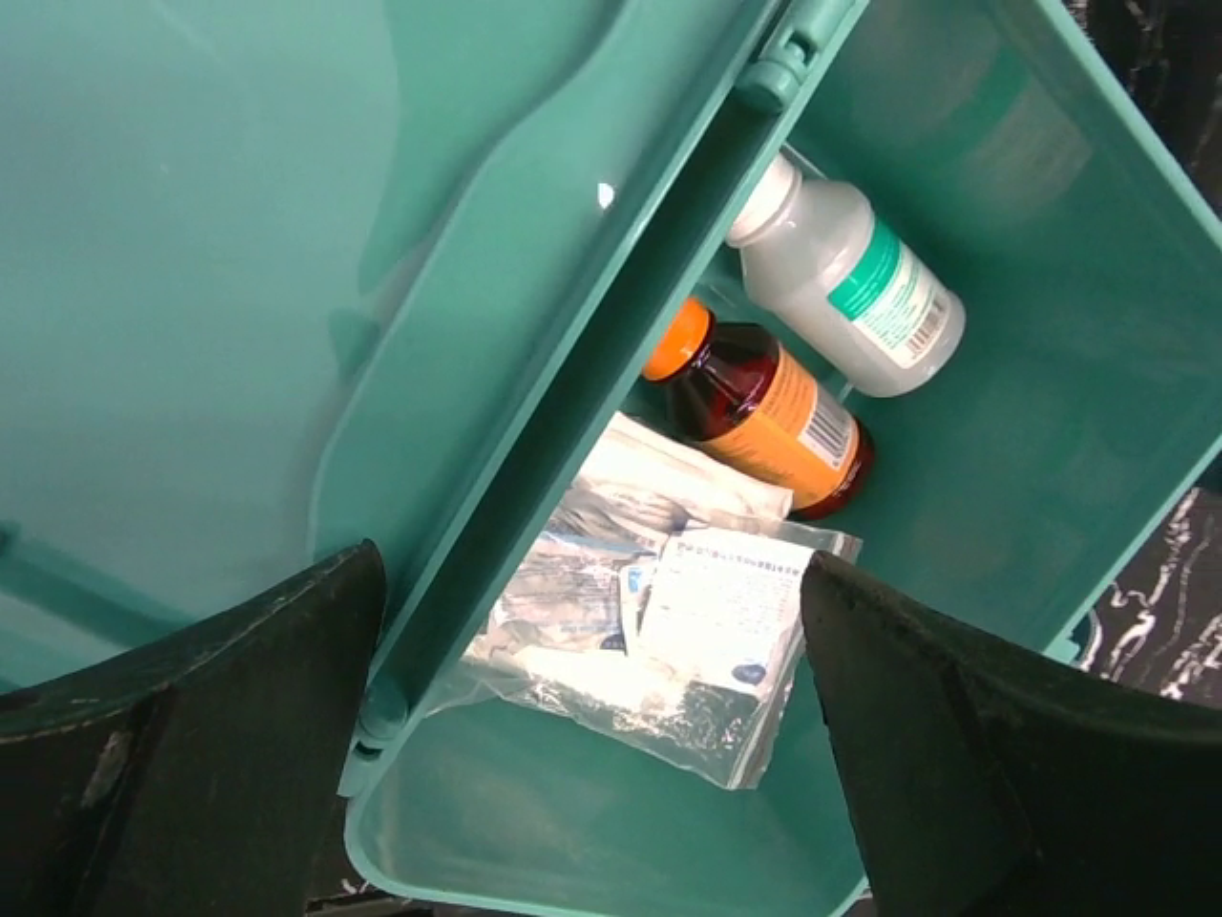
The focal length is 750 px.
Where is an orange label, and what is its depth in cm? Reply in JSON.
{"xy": [764, 405], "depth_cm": 23.2}
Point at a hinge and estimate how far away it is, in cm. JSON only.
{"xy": [770, 83], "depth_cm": 11.1}
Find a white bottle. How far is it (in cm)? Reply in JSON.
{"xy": [850, 277], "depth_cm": 22.3}
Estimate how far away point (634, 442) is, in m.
0.22
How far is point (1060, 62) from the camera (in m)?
0.14
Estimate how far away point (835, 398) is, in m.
0.26
